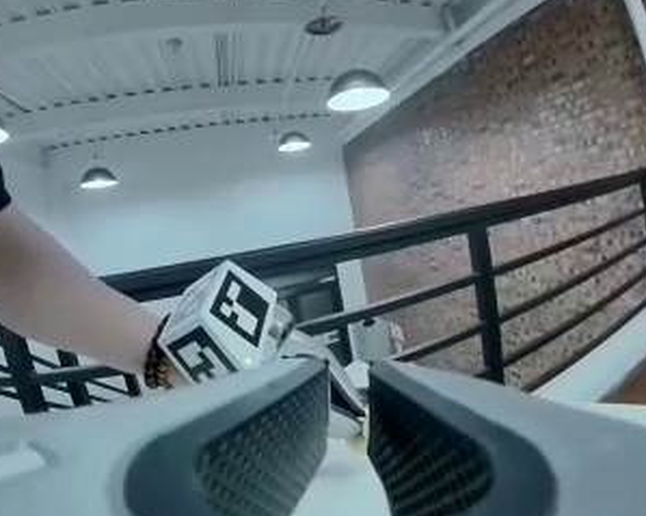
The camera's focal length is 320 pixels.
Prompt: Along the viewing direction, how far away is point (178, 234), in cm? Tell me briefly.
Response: The estimated depth of point (178, 234) from the camera is 544 cm.

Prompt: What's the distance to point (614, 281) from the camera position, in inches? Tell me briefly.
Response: From where the picture was taken, point (614, 281) is about 72 in away.

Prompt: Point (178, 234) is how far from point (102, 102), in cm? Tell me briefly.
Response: In the real scene, point (102, 102) and point (178, 234) are separated by 247 cm, point to point.

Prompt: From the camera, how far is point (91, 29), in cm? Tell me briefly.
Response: Along the camera's viewing axis, point (91, 29) is 184 cm out.

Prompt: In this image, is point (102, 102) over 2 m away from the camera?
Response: yes

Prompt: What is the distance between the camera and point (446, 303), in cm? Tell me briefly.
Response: In this image, the depth of point (446, 303) is roughly 400 cm.

